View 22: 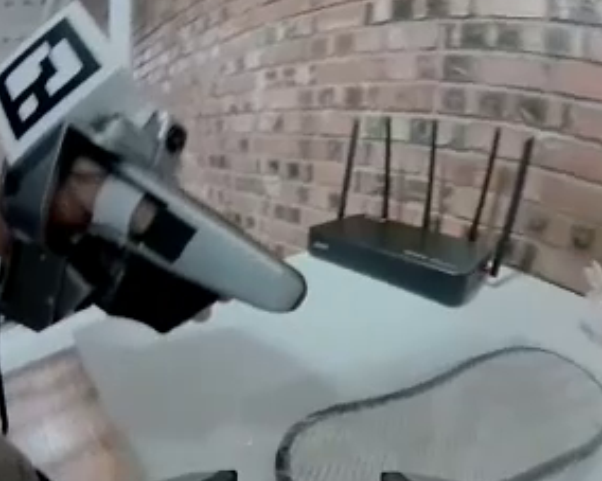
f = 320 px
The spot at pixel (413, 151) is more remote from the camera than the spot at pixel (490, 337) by 31.0cm.
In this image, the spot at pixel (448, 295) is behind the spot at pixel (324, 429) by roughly 16.9cm.
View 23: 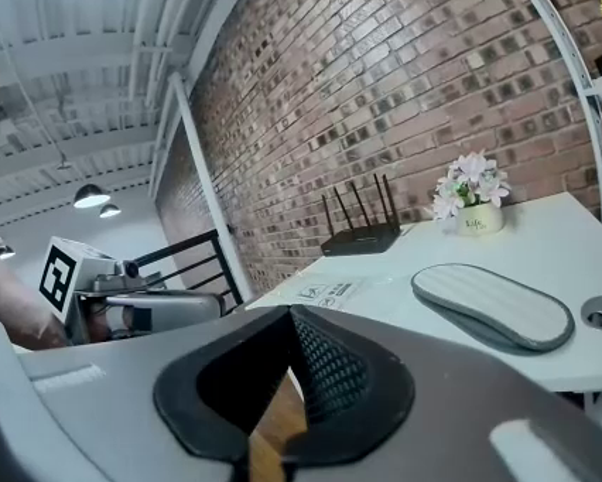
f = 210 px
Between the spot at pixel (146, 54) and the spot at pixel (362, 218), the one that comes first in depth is the spot at pixel (362, 218).
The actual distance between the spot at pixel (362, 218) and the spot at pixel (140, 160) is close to 431.9cm.
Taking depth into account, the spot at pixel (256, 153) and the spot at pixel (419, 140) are 95.6cm apart.
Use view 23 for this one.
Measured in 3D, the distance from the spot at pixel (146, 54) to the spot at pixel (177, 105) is 70.6cm.
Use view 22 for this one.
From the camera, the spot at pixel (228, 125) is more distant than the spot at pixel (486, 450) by 83.4cm.
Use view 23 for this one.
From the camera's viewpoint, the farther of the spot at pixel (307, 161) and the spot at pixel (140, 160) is the spot at pixel (140, 160).
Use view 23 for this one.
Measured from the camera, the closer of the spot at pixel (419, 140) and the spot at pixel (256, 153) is the spot at pixel (419, 140).
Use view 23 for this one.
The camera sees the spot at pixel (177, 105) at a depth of 187.8cm.
